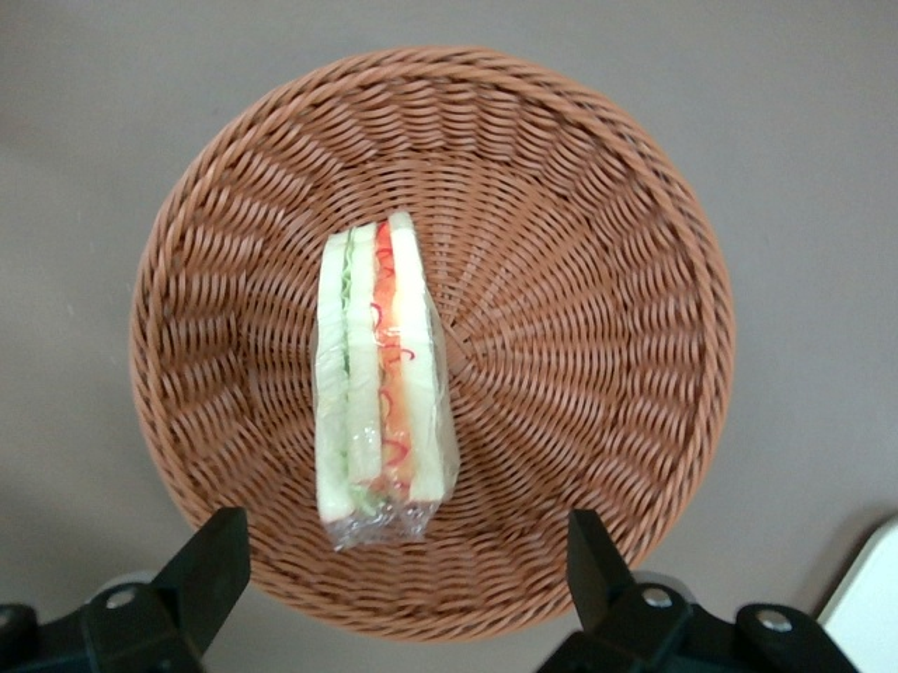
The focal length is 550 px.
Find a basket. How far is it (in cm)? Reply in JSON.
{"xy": [590, 351], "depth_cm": 30.5}
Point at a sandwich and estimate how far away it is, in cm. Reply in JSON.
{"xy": [379, 379], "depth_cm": 21.9}
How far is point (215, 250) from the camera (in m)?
0.27
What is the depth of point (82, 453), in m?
0.32
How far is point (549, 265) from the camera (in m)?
0.30
